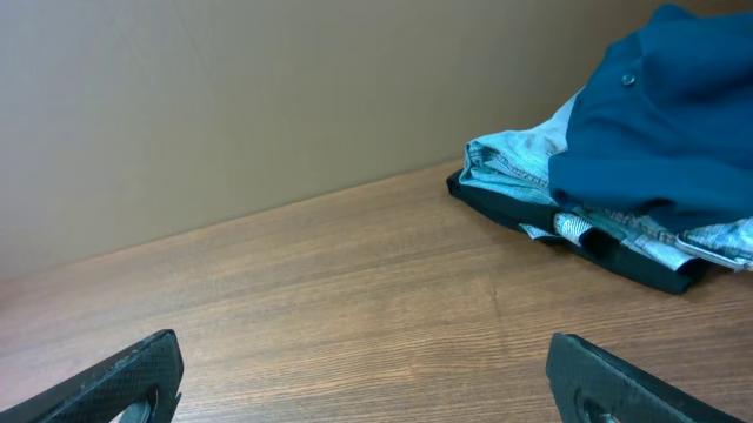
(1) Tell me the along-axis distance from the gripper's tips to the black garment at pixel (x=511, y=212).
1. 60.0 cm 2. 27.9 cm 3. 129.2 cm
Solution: 2
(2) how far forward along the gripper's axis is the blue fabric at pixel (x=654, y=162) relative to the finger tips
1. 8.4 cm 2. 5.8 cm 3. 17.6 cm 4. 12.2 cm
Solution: 3
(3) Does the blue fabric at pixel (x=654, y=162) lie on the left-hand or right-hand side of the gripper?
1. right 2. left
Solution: 1
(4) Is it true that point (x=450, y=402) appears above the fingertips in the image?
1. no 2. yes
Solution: 1
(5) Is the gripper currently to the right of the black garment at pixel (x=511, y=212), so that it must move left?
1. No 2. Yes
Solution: 1
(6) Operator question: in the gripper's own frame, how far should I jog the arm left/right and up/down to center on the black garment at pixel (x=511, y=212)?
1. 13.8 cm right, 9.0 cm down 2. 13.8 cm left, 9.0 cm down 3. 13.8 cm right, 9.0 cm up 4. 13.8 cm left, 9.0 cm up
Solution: 1
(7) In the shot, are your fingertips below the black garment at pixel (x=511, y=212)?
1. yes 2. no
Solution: 1
